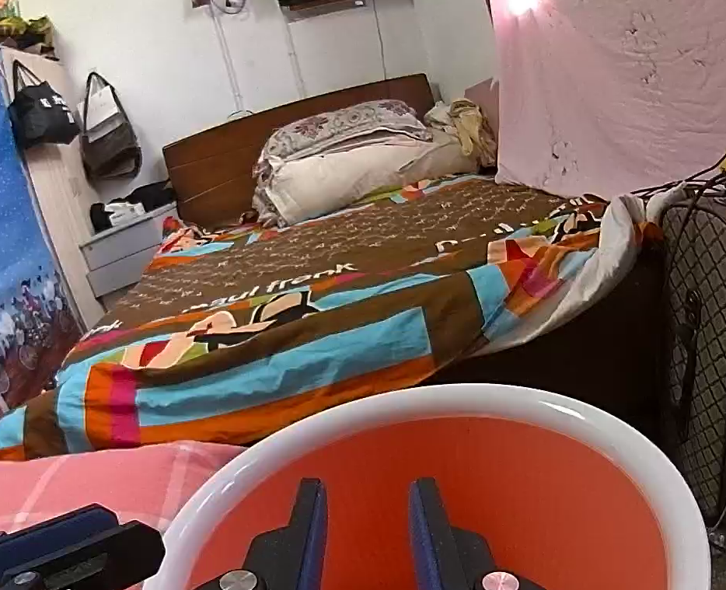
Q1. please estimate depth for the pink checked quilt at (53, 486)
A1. I'd say 26.3 centimeters.

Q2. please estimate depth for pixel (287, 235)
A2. I'd say 165.8 centimeters.

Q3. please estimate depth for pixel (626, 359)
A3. I'd say 59.9 centimeters.

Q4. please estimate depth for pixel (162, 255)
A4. I'd say 186.4 centimeters.

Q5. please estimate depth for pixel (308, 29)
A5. I'd say 227.9 centimeters.

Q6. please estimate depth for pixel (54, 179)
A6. I'd say 185.2 centimeters.

